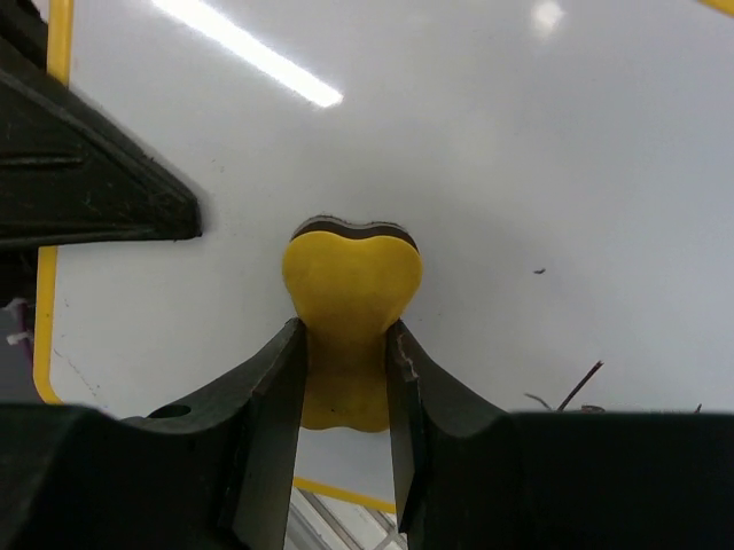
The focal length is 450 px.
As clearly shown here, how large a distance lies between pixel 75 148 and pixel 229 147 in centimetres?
4.2

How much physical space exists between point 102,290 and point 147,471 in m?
0.13

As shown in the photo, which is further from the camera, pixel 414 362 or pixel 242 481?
pixel 414 362

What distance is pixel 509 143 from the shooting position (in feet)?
0.42

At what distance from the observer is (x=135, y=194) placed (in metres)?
0.13

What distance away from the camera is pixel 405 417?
0.07m

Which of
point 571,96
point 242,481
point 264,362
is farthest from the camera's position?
point 571,96

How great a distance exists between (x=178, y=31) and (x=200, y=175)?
3.8cm

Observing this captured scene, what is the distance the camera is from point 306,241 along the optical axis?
4.94 inches

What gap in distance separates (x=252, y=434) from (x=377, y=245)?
2.64 inches

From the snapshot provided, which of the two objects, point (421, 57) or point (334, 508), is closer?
point (421, 57)

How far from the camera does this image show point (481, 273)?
150mm

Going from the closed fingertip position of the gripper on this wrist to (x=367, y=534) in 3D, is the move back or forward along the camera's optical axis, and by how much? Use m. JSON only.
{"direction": "forward", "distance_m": 0.145}

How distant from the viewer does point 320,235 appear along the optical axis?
0.12m

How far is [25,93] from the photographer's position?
0.12 metres

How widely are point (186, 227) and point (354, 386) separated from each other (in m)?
0.07

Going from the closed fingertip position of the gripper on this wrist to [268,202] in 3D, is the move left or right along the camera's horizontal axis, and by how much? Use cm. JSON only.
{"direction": "left", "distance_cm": 2.4}

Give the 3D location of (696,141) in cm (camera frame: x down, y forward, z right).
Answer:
(-4.1, 13.0, 9.6)

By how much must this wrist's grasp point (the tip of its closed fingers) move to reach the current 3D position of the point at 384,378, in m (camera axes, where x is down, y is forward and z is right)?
(0.014, -0.006, 0.012)

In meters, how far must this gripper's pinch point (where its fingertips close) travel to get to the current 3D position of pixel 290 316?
0.02

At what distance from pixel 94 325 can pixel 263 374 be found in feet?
0.32

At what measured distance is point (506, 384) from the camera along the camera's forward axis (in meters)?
0.17

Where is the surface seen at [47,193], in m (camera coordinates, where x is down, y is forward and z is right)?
(-0.026, 0.129, -0.093)

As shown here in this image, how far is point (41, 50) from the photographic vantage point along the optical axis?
0.420 feet

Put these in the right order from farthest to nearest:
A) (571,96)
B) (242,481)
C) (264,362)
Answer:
(571,96)
(264,362)
(242,481)

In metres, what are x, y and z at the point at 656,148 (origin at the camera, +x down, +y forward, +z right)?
(-0.039, 0.131, 0.085)

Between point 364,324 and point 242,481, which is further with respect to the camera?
point 364,324
